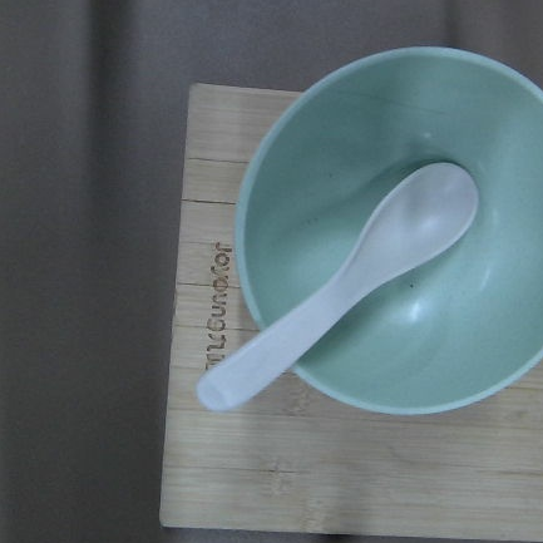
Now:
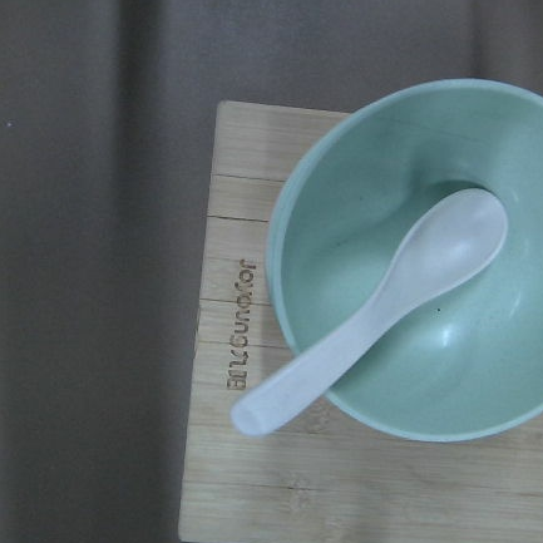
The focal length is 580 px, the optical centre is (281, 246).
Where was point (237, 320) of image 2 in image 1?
[214, 304]
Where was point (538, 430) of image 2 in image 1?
[519, 408]
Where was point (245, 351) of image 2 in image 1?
[222, 335]
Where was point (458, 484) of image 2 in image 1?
[439, 464]
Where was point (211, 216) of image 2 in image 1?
[185, 200]
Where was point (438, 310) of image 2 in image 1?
[411, 286]
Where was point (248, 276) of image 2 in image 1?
[225, 259]
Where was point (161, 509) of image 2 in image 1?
[142, 495]
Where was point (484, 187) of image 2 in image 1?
[454, 161]
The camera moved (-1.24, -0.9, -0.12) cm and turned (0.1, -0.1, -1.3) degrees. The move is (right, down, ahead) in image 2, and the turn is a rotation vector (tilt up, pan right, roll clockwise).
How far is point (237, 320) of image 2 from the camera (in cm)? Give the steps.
Same point in image 1: (214, 304)
Lens distortion: small
Without the rotation = (214, 304) rotated by (-0.1, 0.1, 1.3) degrees = (214, 303)
Parallax in x = 214 − 237 = -23 px
Pixels from centre = 214 − 281 = -67 px
Depth = (focal length × move right − pixels from centre × move ahead) / parallax = (580 × (-1.24) − (-67) × (-0.12)) / (-23) = (-719.2 − 8.04) / (-23) = -727.24 / (-23) = 31.6 cm
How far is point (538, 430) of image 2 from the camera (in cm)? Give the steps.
Same point in image 1: (519, 408)
Lens distortion: small
Without the rotation = (519, 408) rotated by (-0.1, 0.1, 1.3) degrees = (517, 415)
Parallax in x = 517 − 538 = -21 px
Pixels from centre = 517 − 281 = 236 px
Depth = (focal length × move right − pixels from centre × move ahead) / parallax = (580 × (-1.24) − 236 × (-0.12)) / (-21) = (-719.2 − (-28.32)) / (-21) = -690.88 / (-21) = 32.9 cm
